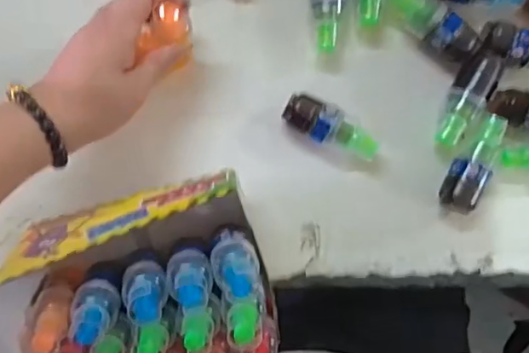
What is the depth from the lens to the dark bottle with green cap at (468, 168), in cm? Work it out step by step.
Opposite edges: (498, 115), (451, 209)
Real span across the view ≈ 8.2 cm
Span in the image = √((498 - 451)² + (209 - 115)²) = 105 px
Focal length ≈ 550 px
Depth = focal length · real span / span in the image = 550 · 8.2 / 105 = 43.0 cm
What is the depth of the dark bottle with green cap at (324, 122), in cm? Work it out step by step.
Opposite edges: (286, 104), (377, 151)
Real span across the view ≈ 8.1 cm
Span in the image = √((377 - 286)² + (151 - 104)²) = 102 px
Depth = focal length · real span / span in the image = 550 · 8.1 / 102 = 43.7 cm
